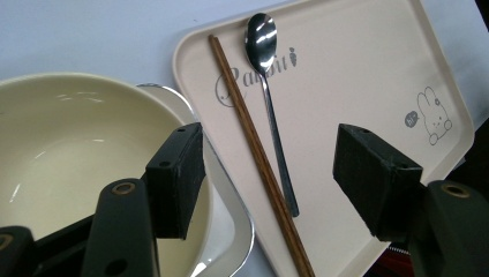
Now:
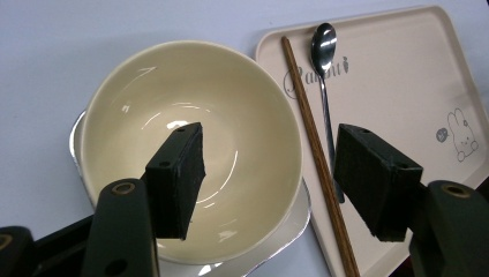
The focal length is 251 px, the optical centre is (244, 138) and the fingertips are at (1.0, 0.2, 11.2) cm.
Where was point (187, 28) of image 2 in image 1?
[82, 41]
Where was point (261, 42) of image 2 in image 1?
[178, 46]
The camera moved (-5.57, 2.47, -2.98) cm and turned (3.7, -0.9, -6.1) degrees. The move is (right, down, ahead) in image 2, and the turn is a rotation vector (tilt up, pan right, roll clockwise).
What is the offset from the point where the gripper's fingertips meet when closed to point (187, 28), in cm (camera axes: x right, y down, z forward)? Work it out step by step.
Match in image 1: (82, 41)
Lens distortion: small
With the camera's turn undone = (82, 41) rotated by (-3.7, 0.9, 6.1) degrees = (101, 44)
Disparity in x = 101 - 187 = -86 px
Pixels from centre = 101 - 244 = -143 px
Depth = (focal length × move right - pixels from centre × move ahead) / disparity = (251 × (-5.57) - (-143) × (-2.98)) / (-86) = (-1398.07 - 426.14) / (-86) = -1824.21 / (-86) = 21.2 cm
Right of the camera = (x - centre x) × depth / focal length = (187 - 244) × 21.2 / 251 = -4.8 cm
Down from the camera = (y - centre y) × depth / focal length = (28 - 138) × 21.2 / 251 = -9.3 cm
Offset = (right, down, depth) - fingertips = (-4.8, -9.3, 21.2) - (1.0, 0.2, 11.2) = (-5.8, -9.5, 10.0) cm
If I closed now, would that point be between the fingertips? no
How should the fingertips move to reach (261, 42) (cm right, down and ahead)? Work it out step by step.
Match in image 1: (178, 46)
Lens distortion: small
With the camera's turn undone = (178, 46) rotated by (-3.7, 0.9, 6.1) degrees = (193, 58)
Disparity in x = 193 - 261 = -68 px
Pixels from centre = 193 - 244 = -51 px
Depth = (focal length × move right - pixels from centre × move ahead) / disparity = (251 × (-5.57) - (-51) × (-2.98)) / (-68) = (-1398.07 - 151.98) / (-68) = -1550.05 / (-68) = 22.8 cm
Right of the camera = (x - centre x) × depth / focal length = (261 - 244) × 22.8 / 251 = 1.5 cm
Down from the camera = (y - centre y) × depth / focal length = (42 - 138) × 22.8 / 251 = -8.7 cm
Offset = (right, down, depth) - fingertips = (1.5, -8.7, 22.8) - (1.0, 0.2, 11.2) = (0.5, -8.9, 11.6) cm
If I closed now, would that point be between the fingertips? no
